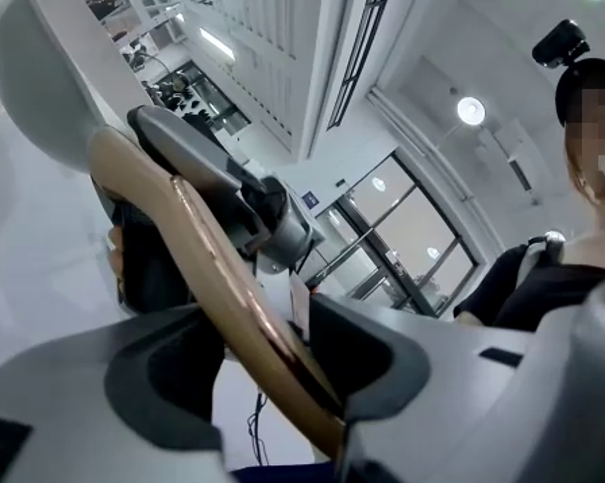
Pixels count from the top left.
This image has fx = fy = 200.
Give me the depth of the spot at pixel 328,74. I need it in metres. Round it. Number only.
1.89
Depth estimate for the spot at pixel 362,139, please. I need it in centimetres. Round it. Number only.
417
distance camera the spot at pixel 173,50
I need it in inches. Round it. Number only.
135
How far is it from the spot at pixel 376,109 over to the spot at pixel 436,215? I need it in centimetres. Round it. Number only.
291
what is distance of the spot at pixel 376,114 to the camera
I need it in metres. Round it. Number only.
4.25
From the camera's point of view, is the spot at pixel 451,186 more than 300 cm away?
yes
